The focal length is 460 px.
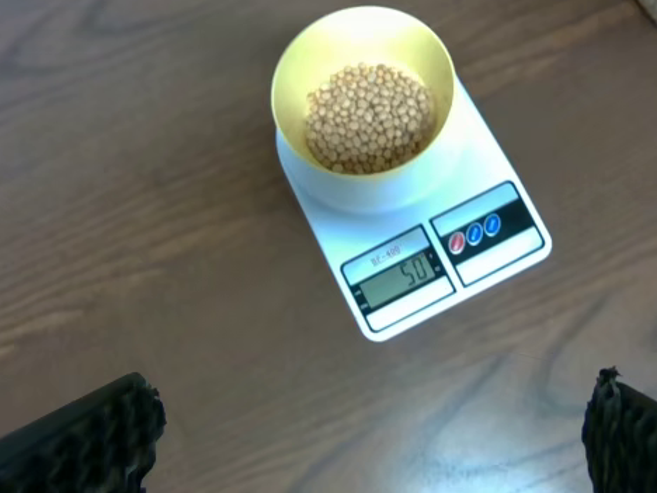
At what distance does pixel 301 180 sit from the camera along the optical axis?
1.071 feet

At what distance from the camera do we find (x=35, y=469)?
0.228 feet

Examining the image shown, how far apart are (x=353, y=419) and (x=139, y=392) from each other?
256mm

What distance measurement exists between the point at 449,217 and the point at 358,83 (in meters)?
0.12

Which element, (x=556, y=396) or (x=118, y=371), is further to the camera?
(x=118, y=371)

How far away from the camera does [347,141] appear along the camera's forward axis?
0.32 m

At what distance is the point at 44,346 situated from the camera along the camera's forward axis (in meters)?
0.39

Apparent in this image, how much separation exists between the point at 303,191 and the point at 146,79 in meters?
0.20

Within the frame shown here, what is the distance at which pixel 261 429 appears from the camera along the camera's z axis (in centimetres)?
33.9

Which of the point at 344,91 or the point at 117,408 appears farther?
the point at 344,91

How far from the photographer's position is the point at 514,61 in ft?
1.18

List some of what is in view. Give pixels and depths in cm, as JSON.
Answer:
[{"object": "flat white scale", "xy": [347, 225], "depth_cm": 33.2}, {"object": "beans", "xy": [369, 117], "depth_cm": 31.4}, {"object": "smooth pale yellow bowl", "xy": [292, 69], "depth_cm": 31.2}]

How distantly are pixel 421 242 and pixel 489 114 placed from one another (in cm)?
12.4

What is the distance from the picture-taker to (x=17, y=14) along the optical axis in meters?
0.46

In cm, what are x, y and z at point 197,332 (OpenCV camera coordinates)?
(-10.0, 6.6, 36.3)

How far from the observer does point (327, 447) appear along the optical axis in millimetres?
327

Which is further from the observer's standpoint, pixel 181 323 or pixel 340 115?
pixel 181 323

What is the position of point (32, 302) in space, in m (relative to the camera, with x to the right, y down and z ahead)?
(-0.238, 0.046, 0.395)
